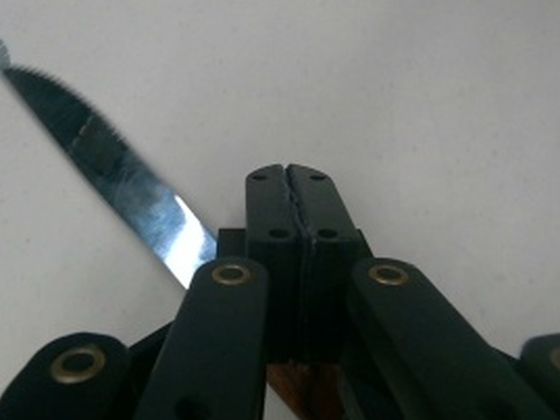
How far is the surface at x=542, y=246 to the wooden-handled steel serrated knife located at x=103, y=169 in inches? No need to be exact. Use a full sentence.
The direct distance between the surface at x=542, y=246 and the wooden-handled steel serrated knife located at x=103, y=169 works out to 4 inches.
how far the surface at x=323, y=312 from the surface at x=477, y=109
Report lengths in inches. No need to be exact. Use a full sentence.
The distance separating the surface at x=323, y=312 and the surface at x=477, y=109 is roughly 3 inches.
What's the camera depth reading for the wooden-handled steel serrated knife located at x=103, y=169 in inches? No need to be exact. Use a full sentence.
The camera depth at the wooden-handled steel serrated knife located at x=103, y=169 is 5 inches.
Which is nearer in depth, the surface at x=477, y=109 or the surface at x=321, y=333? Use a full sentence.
Out of the surface at x=477, y=109 and the surface at x=321, y=333, closest to the camera is the surface at x=321, y=333.
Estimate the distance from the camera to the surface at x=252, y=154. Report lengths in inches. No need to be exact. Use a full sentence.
Along the camera's viewing axis, the surface at x=252, y=154 is 5 inches out.
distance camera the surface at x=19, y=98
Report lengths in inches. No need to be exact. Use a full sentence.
The distance from the camera to the surface at x=19, y=98 is 5 inches.
